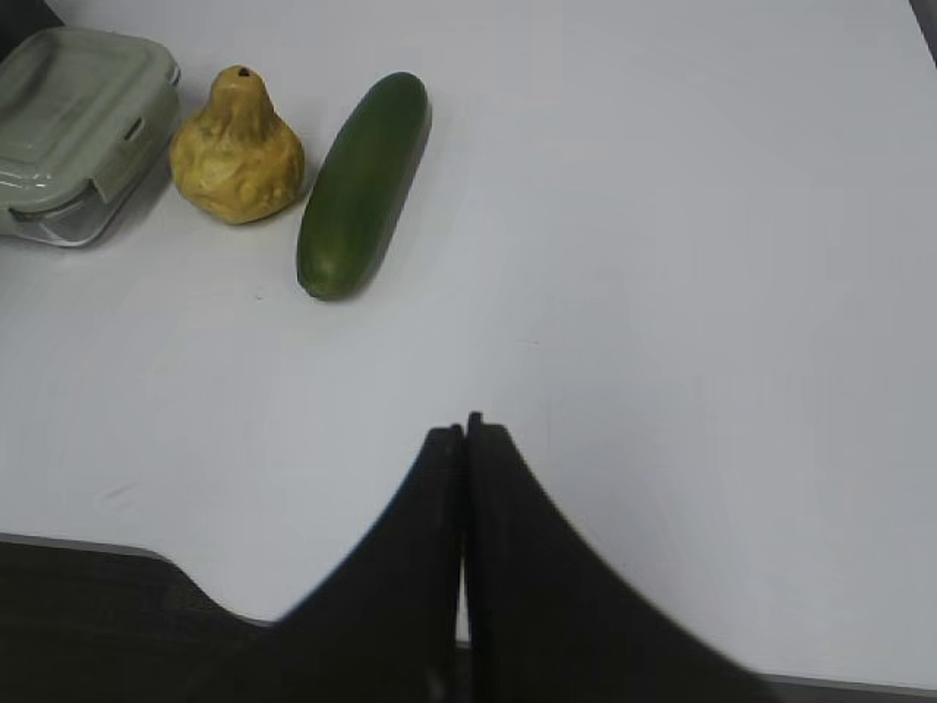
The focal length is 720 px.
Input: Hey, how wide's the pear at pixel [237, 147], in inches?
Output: 2.8 inches
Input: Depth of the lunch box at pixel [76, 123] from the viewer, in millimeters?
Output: 402 millimeters
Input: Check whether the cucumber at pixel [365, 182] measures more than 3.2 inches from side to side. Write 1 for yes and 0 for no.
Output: 0
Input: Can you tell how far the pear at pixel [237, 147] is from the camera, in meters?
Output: 0.398 meters
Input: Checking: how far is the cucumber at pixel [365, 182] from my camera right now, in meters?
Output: 0.411 meters
